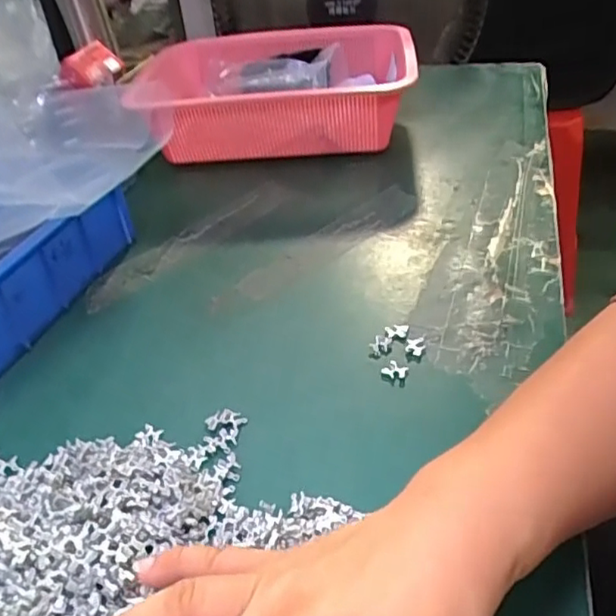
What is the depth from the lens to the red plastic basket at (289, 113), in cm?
67.9
